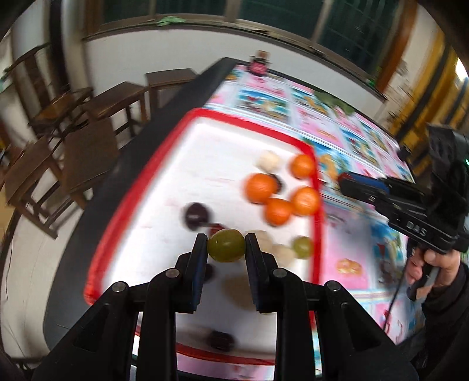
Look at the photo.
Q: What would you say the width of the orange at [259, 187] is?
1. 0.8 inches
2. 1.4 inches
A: 2.
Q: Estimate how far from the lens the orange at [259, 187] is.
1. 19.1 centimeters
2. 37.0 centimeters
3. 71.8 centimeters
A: 1.
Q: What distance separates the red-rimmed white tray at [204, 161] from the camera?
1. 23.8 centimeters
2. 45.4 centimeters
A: 1.
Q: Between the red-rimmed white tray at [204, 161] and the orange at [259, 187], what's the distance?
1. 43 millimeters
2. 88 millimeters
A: 2.
